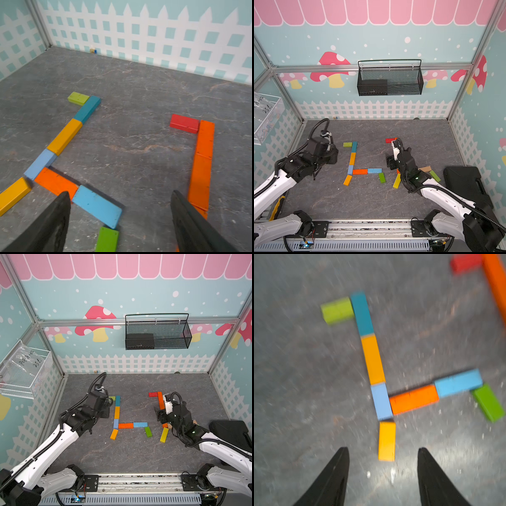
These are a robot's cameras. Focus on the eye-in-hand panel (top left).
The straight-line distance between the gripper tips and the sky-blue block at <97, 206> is 172 mm.
